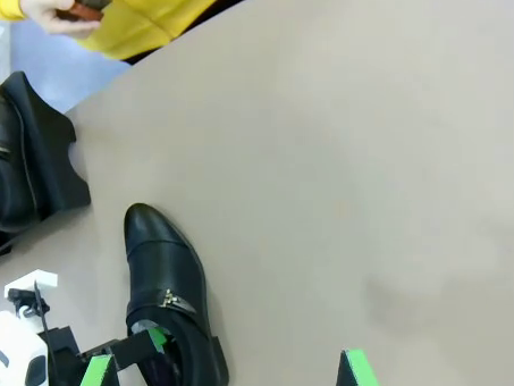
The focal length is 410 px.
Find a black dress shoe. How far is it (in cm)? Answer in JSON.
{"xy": [185, 377], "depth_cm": 43.5}
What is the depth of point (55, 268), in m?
0.65
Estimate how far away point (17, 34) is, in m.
2.31
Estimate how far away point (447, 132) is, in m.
0.40
